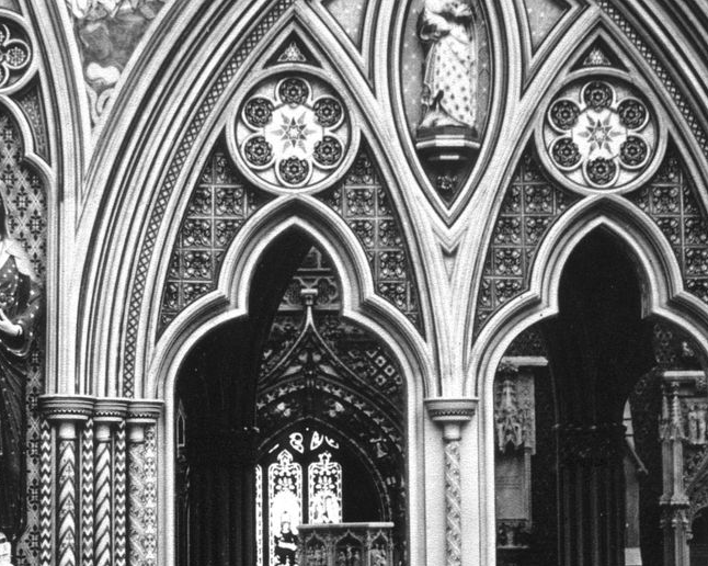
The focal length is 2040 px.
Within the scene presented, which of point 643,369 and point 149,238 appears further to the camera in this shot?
point 643,369

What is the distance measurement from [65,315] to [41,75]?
1.20 m

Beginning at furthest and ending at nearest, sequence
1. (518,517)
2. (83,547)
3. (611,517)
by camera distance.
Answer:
(518,517) → (611,517) → (83,547)

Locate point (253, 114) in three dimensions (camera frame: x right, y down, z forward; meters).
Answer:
(-0.51, -0.85, 10.43)

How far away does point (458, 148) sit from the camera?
1038cm

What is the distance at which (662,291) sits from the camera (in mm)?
10480

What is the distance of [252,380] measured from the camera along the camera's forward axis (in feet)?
48.4

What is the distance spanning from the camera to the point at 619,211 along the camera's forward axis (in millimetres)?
10515

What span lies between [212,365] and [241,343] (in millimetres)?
301

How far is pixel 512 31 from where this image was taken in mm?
10499

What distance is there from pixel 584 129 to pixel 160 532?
2982mm

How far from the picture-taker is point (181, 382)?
50.3 ft

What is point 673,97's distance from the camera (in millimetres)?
10516

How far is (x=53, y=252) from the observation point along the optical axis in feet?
33.0

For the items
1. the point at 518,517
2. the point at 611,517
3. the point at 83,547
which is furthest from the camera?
the point at 518,517

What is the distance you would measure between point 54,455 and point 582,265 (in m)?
5.21

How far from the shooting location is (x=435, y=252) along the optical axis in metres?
10.3

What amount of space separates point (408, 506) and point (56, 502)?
5.78 feet

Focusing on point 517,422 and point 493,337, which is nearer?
point 493,337

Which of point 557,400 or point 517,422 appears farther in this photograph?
point 517,422

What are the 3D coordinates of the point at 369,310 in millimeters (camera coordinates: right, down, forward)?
(81, 142, 10375)

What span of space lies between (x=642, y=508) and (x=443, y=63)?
11594mm

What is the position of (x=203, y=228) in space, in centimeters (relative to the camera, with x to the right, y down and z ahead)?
(-76, -27, 1034)
